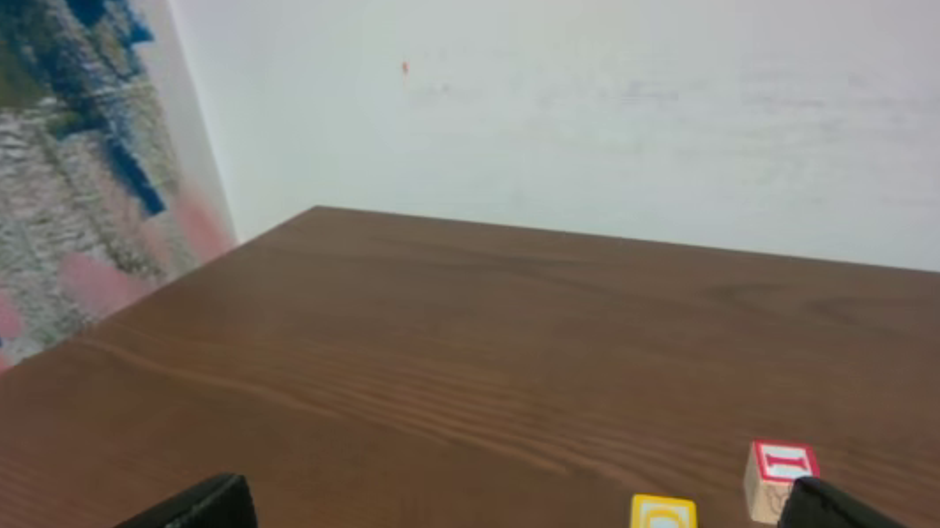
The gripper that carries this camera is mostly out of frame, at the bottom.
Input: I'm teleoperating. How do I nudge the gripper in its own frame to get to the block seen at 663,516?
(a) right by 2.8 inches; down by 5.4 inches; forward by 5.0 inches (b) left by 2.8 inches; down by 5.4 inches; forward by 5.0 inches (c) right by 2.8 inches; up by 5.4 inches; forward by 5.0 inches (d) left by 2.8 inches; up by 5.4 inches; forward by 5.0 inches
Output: a
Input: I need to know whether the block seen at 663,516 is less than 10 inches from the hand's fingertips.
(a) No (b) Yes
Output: b
